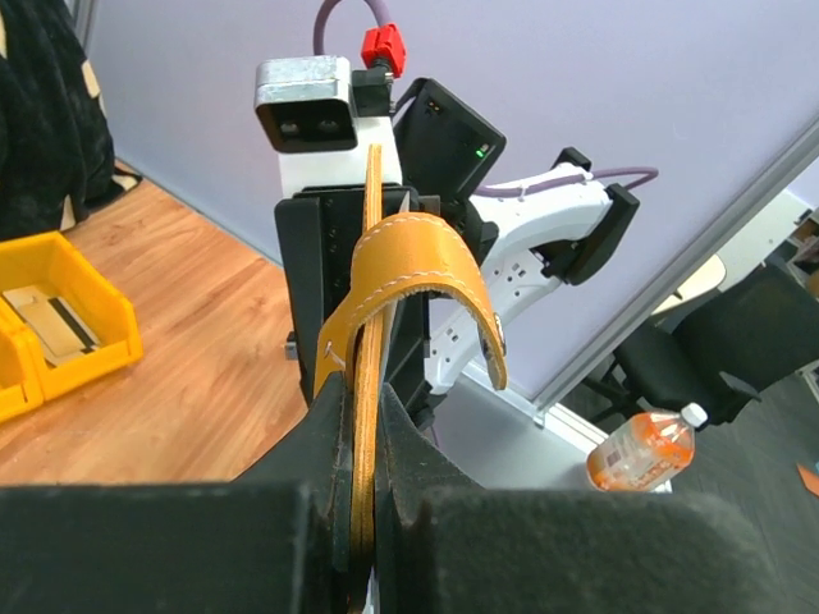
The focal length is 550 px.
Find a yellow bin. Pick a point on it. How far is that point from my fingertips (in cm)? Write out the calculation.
Where the fingertips would meet: pixel (365, 381), depth ≈ 14.9 cm
Yellow bin: pixel (36, 261), depth ≈ 64.9 cm
Ahead = object depth − fingertip depth = 64.9 − 14.9 = 50.0 cm
Right of the fingertips ≈ -39.2 cm
Down from the fingertips ≈ -7.9 cm
Straight-line distance = √(ahead² + right² + down²) = √(50.0² + (-39.2)² + (-7.9)²) = 64.0 cm
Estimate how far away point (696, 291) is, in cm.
256.6
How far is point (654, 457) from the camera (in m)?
0.83
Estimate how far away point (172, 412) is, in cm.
64.5
